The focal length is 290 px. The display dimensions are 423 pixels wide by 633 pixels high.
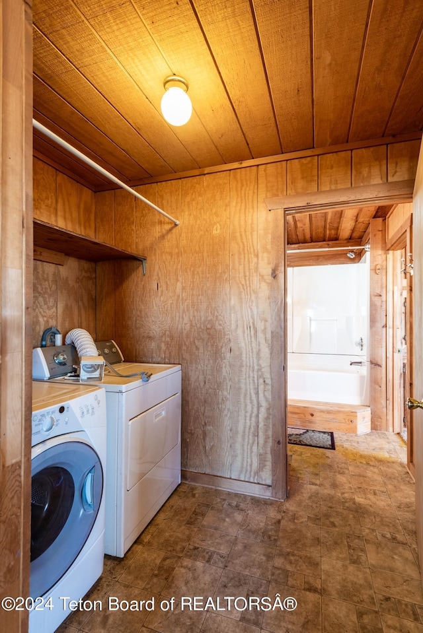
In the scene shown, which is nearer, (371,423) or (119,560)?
(119,560)

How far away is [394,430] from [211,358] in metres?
2.33

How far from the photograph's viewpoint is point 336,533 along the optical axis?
66.0 inches

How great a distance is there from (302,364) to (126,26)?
422cm

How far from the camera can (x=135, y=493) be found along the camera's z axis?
1.58 m

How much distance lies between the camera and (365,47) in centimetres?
121

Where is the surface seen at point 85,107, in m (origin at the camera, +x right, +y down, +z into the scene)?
(-0.67, -1.11, 1.56)

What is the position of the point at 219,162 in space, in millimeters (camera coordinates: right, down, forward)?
(54, -1099, 2100)

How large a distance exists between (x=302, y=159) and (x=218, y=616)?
2.47m

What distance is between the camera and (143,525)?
66.0 inches

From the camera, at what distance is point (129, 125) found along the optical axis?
1.71 metres

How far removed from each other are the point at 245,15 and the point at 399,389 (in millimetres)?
3334

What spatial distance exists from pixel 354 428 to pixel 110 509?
2597mm

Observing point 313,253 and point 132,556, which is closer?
point 132,556

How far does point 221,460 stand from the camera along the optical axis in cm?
212

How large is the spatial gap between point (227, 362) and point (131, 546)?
3.88 feet

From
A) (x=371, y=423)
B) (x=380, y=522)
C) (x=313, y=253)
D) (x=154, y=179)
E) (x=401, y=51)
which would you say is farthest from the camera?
(x=313, y=253)

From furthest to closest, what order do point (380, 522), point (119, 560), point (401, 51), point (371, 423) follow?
point (371, 423), point (380, 522), point (119, 560), point (401, 51)

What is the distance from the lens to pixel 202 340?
2174 mm

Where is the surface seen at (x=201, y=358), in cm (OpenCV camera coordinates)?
(-8, 31, 218)

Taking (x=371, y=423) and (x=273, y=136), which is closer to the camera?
(x=273, y=136)

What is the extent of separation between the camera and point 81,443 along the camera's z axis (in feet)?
3.88

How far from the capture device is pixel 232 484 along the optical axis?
2.09 m
